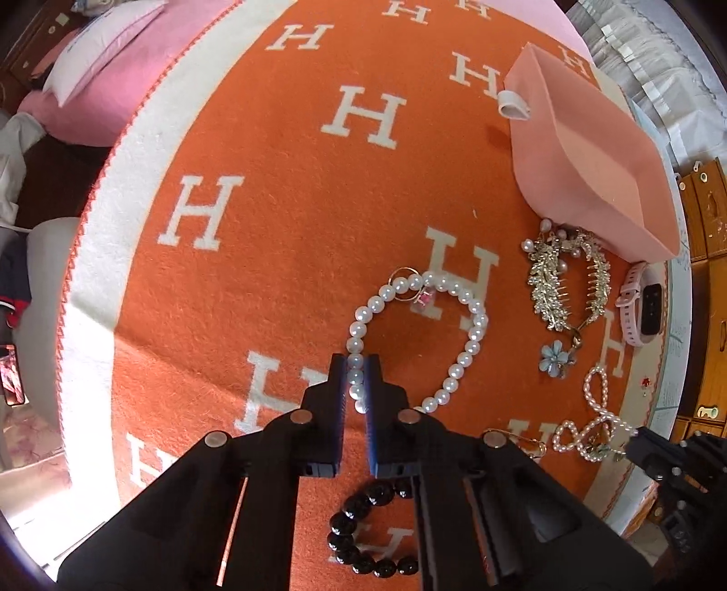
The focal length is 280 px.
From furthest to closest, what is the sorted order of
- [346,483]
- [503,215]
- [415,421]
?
[503,215] > [346,483] > [415,421]

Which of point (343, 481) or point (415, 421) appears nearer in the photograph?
point (415, 421)

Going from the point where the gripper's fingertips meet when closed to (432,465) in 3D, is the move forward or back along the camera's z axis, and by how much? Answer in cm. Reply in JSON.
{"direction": "back", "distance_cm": 7.0}

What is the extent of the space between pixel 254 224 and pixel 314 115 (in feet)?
0.262

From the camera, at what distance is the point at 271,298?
0.444 feet

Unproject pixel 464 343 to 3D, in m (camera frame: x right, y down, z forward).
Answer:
(0.056, 0.030, 0.137)

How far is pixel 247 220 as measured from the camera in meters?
0.140

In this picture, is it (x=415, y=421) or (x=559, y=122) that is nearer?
(x=415, y=421)

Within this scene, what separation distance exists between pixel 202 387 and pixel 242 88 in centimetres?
19.8

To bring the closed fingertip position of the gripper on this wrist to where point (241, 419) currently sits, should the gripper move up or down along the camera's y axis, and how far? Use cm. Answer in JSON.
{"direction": "down", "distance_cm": 3.5}

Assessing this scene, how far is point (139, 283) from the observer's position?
13.2 cm

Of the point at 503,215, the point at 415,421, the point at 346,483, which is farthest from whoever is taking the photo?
the point at 503,215

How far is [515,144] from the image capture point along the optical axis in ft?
0.490

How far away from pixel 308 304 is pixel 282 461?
0.275 feet

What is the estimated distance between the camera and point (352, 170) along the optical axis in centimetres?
14.6

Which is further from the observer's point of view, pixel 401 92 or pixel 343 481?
pixel 401 92

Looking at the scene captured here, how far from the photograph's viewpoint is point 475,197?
147 mm

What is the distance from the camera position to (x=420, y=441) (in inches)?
2.77

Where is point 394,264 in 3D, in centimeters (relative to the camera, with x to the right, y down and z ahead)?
(1.9, -1.1, 14.0)

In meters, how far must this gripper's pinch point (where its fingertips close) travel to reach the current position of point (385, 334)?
0.019

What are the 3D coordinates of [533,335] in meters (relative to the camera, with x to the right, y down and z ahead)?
(0.103, 0.029, 0.139)

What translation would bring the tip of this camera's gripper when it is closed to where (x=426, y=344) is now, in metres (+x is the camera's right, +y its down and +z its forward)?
(0.035, -0.005, 0.005)

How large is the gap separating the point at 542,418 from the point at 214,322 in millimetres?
202

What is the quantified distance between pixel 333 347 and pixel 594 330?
0.177 meters

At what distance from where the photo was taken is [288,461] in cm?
6.2

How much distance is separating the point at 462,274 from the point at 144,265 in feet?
0.607

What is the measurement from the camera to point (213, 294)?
134 mm
